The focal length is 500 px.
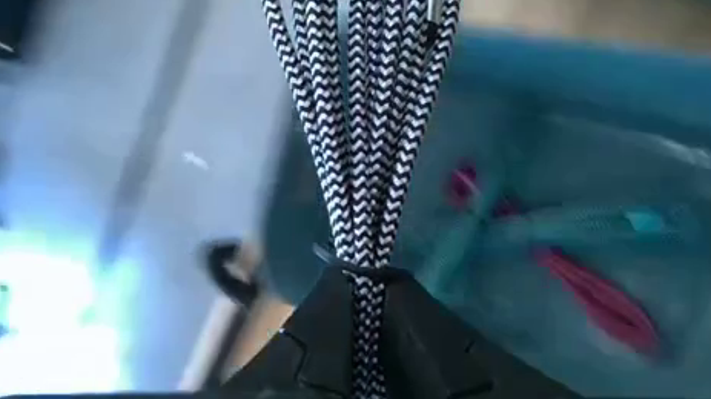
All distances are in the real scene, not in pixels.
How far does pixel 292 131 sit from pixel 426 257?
14.6 centimetres

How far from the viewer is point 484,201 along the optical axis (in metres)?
0.368

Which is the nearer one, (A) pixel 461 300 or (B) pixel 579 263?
(B) pixel 579 263

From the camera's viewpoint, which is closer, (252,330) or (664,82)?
(664,82)

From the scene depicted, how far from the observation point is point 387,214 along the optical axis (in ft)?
0.316

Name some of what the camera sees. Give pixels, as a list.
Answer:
- black-and-white braided USB cable [360, 105]

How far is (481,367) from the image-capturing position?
66 millimetres

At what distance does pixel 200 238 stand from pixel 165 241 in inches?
7.78

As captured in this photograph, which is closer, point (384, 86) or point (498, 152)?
point (384, 86)

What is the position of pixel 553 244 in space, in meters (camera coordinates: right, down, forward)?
(0.133, 0.031, 0.344)

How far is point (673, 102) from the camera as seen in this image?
245mm

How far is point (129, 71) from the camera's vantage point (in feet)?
6.709

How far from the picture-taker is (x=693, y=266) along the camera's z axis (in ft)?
1.004

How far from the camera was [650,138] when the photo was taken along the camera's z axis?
0.320m

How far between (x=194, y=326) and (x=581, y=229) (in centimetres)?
165.6

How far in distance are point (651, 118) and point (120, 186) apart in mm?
2086

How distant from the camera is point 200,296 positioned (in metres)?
1.745

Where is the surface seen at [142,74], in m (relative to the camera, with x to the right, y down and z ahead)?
(-0.878, -0.514, 1.999)
